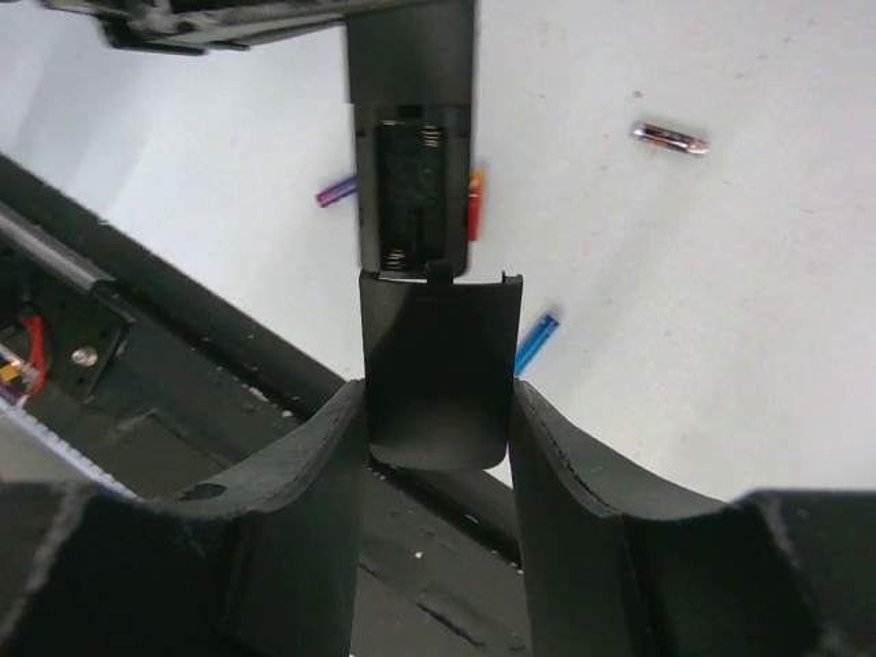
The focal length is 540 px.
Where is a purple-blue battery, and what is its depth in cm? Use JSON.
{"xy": [326, 195], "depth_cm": 34.4}
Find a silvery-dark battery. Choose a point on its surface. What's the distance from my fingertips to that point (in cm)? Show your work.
Where the fingertips would meet: at (439, 392), depth: about 14.9 cm
Silvery-dark battery: at (649, 133), depth: about 31.1 cm
Ahead = object depth - fingertip depth = 31.1 - 14.9 = 16.2 cm
Right of the fingertips: about 12.1 cm
Down from the fingertips: about -13.3 cm
Total distance = sqrt(ahead^2 + right^2 + down^2) = sqrt(16.2^2 + 12.1^2 + (-13.3)^2) = 24.2 cm
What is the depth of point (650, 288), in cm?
32.2
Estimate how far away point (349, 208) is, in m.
0.352
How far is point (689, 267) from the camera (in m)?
0.317
